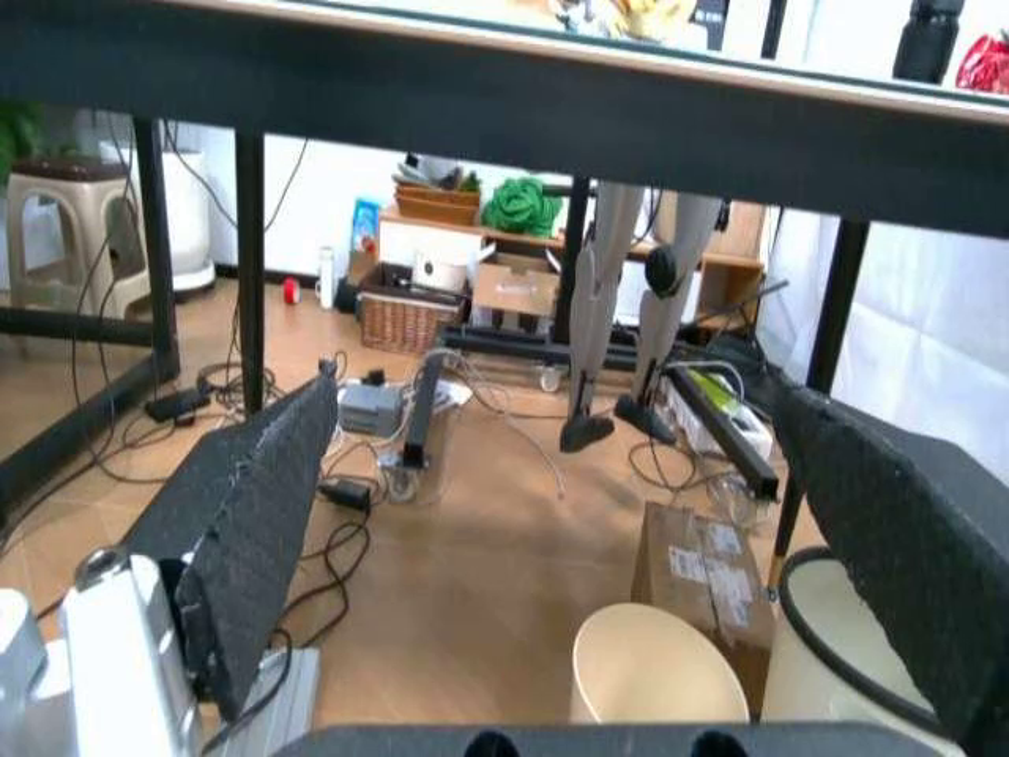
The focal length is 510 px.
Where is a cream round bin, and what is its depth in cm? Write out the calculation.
Position in the image: (647, 669)
Endpoints: (572, 664), (725, 662)
Size in pixels = sqrt((725 - 572)^2 + (664 - 662)^2) = 153 px
Physical size: about 21.4 cm
Distance = focal length * physical size / size in pixels = 510 * 21.4 / 153 = 71.3 cm
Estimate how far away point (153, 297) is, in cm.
166.6
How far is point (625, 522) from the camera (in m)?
1.427
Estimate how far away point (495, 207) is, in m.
2.384
